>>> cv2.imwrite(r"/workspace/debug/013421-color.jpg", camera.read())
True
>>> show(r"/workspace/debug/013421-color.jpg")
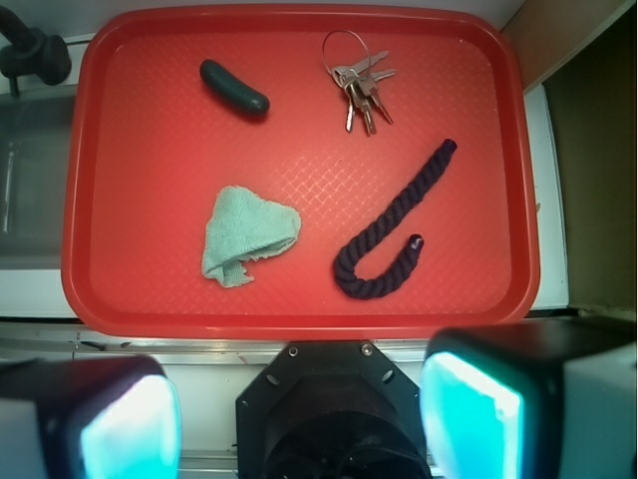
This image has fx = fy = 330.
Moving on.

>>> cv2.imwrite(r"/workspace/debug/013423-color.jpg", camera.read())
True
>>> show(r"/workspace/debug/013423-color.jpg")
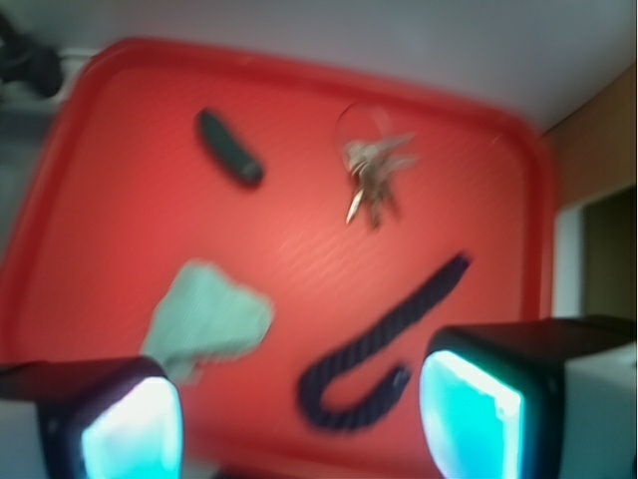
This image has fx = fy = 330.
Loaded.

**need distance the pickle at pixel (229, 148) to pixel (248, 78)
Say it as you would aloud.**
eight centimetres

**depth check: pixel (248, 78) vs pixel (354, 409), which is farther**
pixel (248, 78)

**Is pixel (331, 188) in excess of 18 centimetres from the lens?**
yep

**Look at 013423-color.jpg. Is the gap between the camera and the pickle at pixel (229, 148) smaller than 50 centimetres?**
yep

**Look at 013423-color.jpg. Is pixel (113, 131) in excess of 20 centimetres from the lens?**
yep

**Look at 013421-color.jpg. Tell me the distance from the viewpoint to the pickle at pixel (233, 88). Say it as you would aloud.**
thirty centimetres

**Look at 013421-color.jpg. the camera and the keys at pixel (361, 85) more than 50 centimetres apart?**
nope

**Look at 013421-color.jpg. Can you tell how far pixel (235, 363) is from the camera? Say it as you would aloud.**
twenty-nine centimetres

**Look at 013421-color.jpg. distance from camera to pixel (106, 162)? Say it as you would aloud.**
thirty-one centimetres

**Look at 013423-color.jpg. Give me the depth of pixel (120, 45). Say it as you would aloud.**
thirty centimetres

